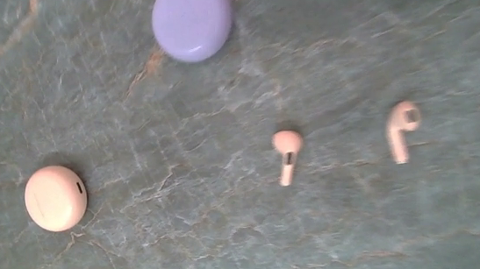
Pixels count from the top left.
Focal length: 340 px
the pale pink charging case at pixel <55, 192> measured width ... 4.7 cm.
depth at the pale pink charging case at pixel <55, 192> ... 24.7 cm.
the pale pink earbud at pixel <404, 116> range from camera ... 17.2 cm.
